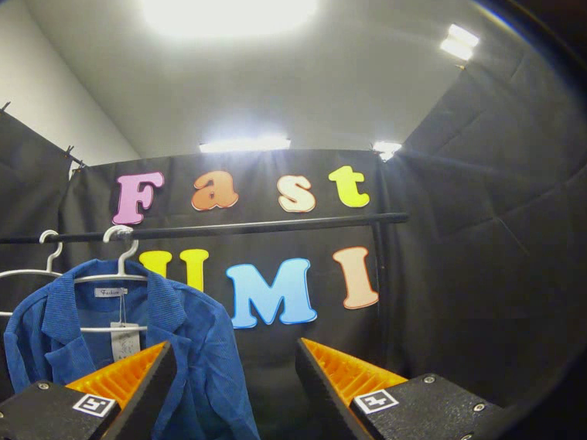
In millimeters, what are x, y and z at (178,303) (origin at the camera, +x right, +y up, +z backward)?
(-172, -148, -332)

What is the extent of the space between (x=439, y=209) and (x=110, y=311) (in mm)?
1059

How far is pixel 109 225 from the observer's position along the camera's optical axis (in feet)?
3.12

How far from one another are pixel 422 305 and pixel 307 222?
30.58 inches

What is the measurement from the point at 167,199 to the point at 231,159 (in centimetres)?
40.6

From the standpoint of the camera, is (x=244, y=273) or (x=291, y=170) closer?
(x=244, y=273)

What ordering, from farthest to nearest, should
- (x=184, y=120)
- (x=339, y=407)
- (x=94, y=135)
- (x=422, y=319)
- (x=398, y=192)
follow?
(x=184, y=120)
(x=94, y=135)
(x=398, y=192)
(x=422, y=319)
(x=339, y=407)

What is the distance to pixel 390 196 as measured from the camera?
118.5 cm

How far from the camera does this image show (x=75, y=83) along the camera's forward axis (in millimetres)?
1236

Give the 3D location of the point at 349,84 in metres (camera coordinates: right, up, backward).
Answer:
(0.650, 1.508, -2.107)

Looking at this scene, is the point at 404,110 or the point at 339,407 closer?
the point at 339,407

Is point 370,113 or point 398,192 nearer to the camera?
point 398,192

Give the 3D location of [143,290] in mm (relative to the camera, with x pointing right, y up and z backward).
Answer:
(-234, -129, -328)

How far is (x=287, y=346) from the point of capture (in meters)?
0.85

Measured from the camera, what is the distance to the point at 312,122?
2.65 meters

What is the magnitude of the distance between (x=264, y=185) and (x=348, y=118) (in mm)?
2001

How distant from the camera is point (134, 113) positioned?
1.96 metres

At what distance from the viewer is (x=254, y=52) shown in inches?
63.20

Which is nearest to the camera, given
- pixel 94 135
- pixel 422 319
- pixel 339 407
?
pixel 339 407

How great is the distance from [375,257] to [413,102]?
237.7cm

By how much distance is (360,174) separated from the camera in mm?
1291

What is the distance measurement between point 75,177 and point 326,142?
9.085 feet

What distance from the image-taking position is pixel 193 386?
0.32 m
